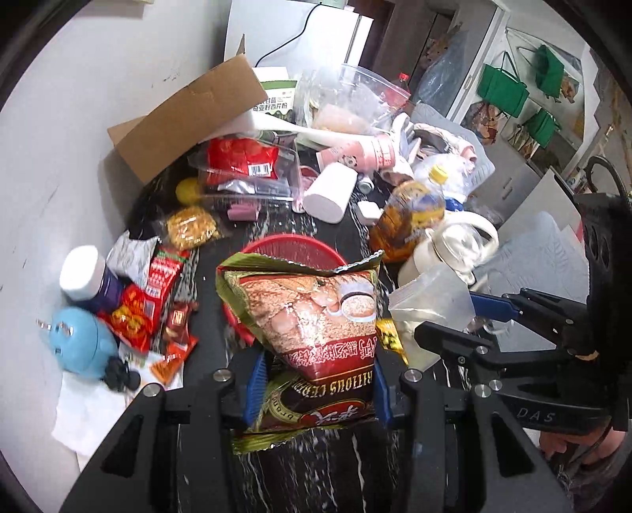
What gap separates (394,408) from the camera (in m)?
0.067

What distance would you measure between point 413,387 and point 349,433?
0.272 metres

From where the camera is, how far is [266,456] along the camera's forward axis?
232mm

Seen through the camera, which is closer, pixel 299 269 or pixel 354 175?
pixel 299 269

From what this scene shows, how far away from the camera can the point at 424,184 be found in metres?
0.335

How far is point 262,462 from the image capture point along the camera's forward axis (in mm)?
227

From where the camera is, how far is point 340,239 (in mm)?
455

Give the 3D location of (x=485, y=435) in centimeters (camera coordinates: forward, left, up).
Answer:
(4.4, -4.9, -4.9)

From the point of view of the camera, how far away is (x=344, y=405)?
0.090 meters

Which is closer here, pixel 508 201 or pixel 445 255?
pixel 445 255

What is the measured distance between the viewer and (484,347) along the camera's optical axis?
0.329 feet

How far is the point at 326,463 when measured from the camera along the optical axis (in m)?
0.240

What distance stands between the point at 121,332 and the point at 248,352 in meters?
0.280

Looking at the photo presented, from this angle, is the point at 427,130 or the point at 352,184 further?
the point at 427,130

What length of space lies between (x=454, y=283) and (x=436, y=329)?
5.4cm

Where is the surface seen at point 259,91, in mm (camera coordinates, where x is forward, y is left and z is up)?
(270, 78, 248)

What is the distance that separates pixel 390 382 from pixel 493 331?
43.9 cm

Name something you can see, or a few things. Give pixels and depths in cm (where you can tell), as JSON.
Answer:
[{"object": "zip bag", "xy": [430, 311], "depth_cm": 15.3}, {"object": "black marble table", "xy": [300, 473], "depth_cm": 22.6}, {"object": "white-capped jar", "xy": [85, 276]}]
